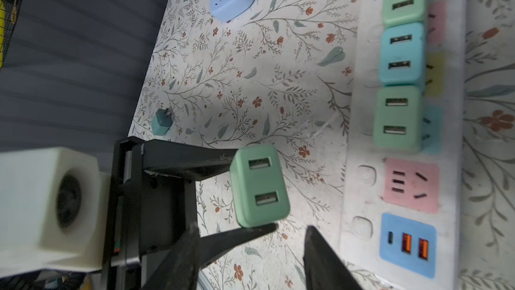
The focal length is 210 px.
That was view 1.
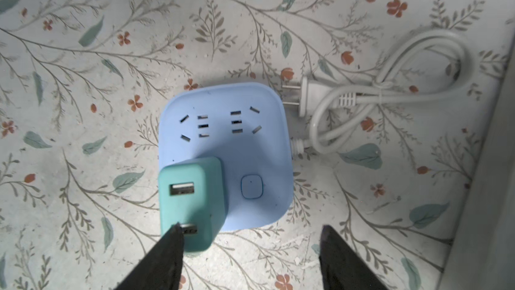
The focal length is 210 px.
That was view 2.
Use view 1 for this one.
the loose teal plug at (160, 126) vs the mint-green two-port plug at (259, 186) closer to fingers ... The mint-green two-port plug.
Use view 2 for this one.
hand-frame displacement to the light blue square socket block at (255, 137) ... 0 centimeters right, then 1 centimeter up, then 7 centimeters forward.
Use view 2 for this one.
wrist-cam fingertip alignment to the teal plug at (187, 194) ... 3 centimeters left, then 1 centimeter up.
